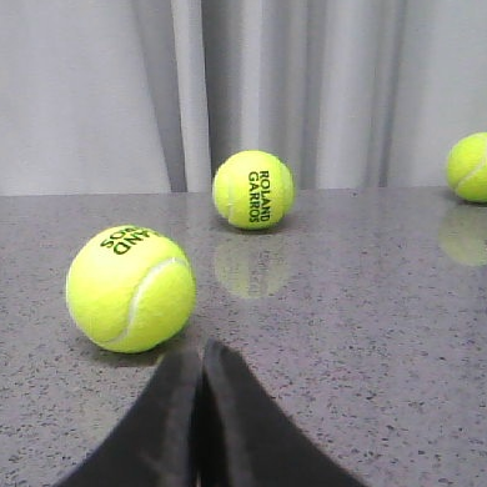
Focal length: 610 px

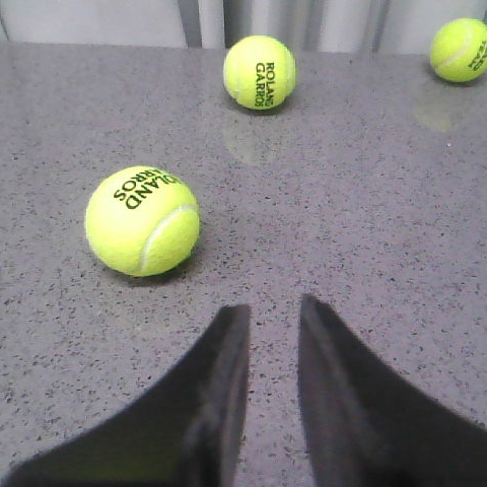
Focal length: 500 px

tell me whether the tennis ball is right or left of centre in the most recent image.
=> left
